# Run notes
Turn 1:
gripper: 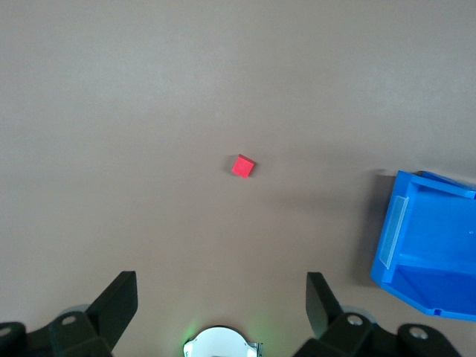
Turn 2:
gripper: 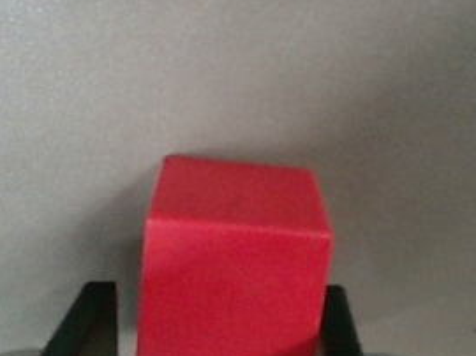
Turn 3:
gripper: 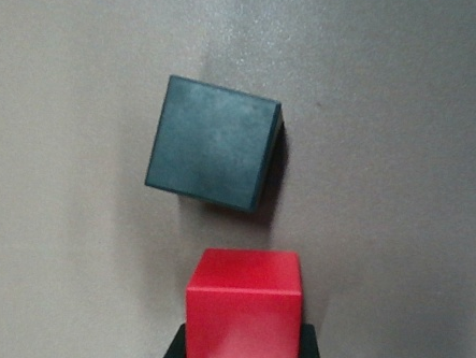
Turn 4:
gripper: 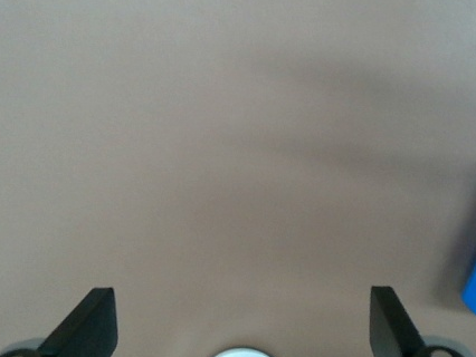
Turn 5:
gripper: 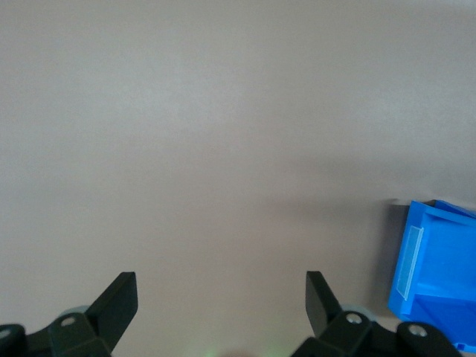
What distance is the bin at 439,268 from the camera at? Around 26 inches
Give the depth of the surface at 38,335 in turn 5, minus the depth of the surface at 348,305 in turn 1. -24 inches
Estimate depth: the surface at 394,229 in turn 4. Around 28 inches
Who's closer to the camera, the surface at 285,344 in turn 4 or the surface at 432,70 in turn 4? The surface at 432,70 in turn 4
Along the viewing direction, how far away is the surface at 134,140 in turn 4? Around 27 inches
